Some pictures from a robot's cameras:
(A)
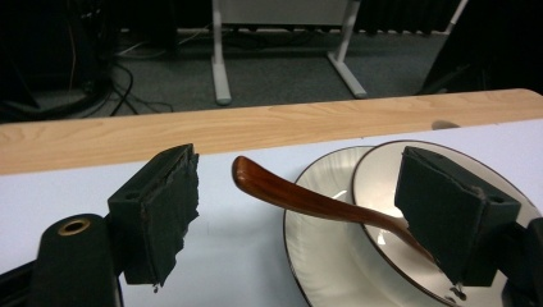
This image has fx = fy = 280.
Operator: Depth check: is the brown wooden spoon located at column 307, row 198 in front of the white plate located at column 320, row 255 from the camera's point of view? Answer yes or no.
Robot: Yes
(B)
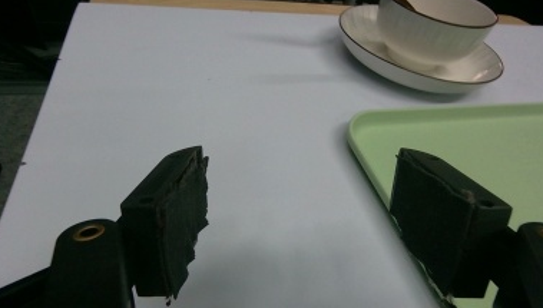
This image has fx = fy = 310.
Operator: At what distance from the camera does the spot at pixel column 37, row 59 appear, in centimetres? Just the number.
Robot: 121.3
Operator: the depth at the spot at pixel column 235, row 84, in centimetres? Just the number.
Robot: 28.8
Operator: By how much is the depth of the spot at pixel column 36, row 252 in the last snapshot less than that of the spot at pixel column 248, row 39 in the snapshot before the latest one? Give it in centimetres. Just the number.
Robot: 177.5
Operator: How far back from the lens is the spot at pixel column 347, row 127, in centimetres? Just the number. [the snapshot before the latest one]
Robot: 35.8
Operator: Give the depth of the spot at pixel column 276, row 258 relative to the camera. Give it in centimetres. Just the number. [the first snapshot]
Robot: 20.6
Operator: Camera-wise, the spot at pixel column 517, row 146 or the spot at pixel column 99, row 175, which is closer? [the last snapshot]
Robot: spot at pixel column 99, row 175
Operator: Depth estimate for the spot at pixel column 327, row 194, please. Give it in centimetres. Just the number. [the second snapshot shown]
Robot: 21.2
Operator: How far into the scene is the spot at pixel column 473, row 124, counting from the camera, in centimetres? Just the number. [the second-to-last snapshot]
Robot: 39.0
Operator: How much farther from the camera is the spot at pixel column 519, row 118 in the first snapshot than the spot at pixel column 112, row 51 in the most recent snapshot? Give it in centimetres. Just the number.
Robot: 11.4
